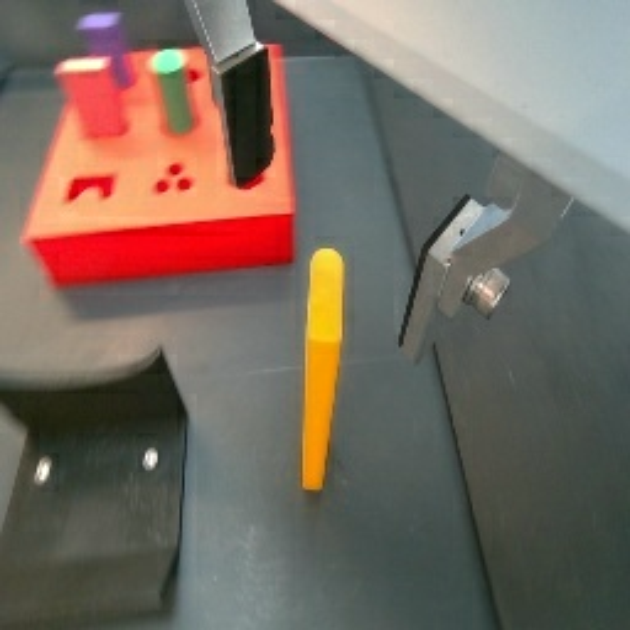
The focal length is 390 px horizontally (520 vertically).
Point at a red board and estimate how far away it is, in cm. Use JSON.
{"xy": [148, 200], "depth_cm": 34.1}
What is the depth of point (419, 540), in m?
0.27
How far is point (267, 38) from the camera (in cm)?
53.7
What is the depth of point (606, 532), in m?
0.21
